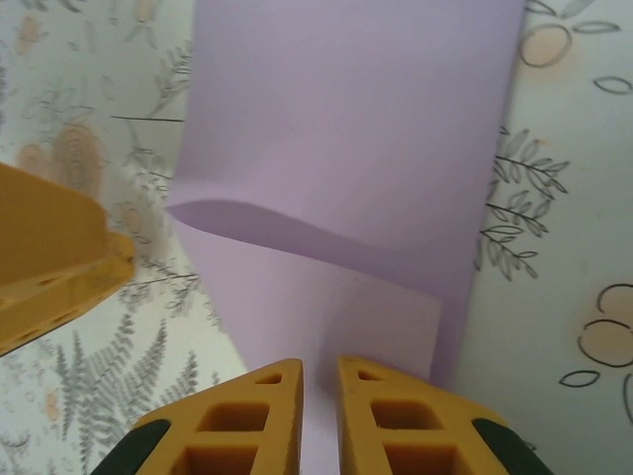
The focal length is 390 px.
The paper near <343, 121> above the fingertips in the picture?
Yes.
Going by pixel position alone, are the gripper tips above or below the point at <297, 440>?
Above.
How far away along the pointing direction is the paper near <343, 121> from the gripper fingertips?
Around 3 centimetres.
